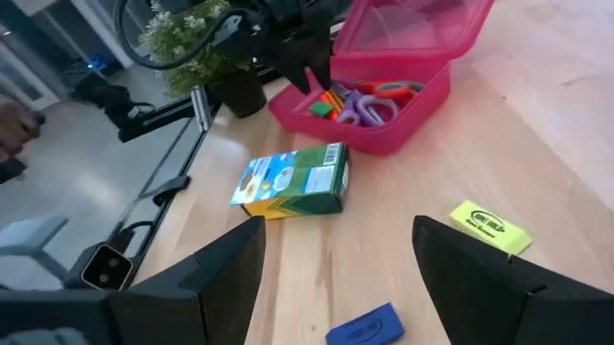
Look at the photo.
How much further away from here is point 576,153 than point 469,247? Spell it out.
one hundred fifty-three millimetres
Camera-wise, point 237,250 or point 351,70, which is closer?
point 237,250
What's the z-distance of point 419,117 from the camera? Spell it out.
three hundred thirteen millimetres
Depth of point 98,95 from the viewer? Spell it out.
six hundred twenty-eight millimetres
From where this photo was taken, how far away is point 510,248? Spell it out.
one hundred ninety-six millimetres
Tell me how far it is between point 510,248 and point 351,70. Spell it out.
three hundred thirty-six millimetres
